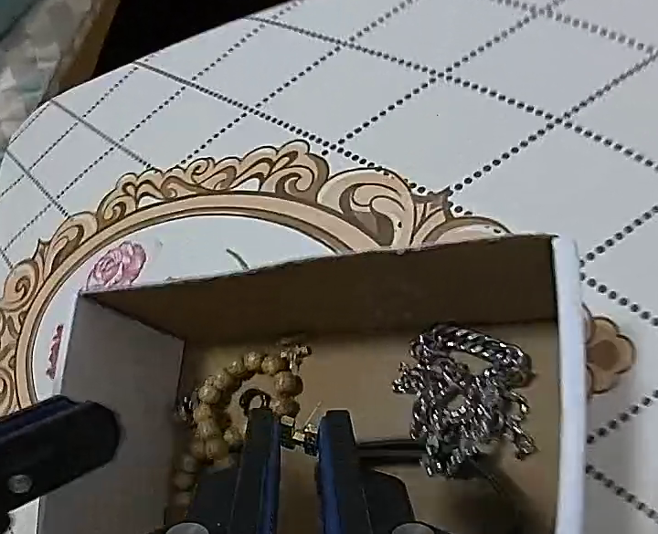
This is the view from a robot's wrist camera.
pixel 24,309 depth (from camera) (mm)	334
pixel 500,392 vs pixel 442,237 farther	pixel 442,237
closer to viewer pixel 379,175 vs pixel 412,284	pixel 412,284
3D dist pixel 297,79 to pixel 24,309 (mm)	229
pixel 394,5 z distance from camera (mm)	286
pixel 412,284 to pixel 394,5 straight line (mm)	187
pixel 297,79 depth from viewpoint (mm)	296
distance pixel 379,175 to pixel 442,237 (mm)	44
